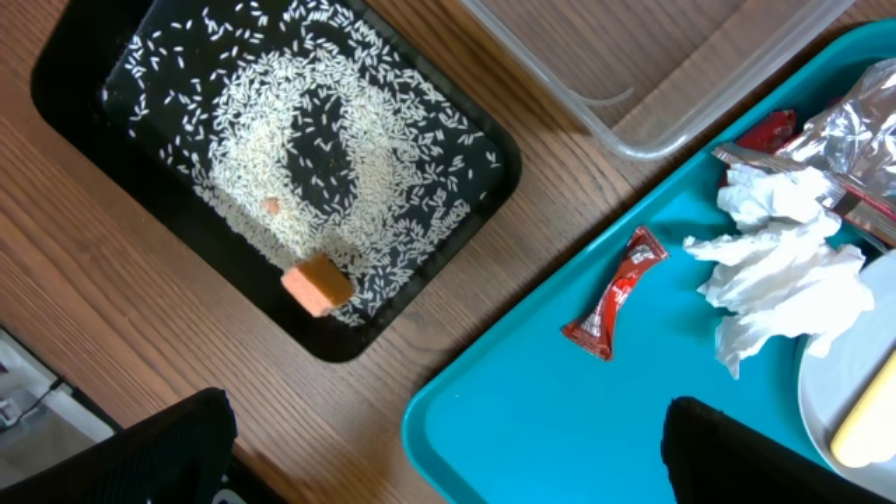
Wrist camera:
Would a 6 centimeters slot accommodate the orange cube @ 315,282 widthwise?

Yep.

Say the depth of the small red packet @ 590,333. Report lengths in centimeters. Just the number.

29

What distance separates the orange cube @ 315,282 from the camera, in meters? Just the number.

0.29

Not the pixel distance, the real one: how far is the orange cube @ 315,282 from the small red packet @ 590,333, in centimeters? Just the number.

18

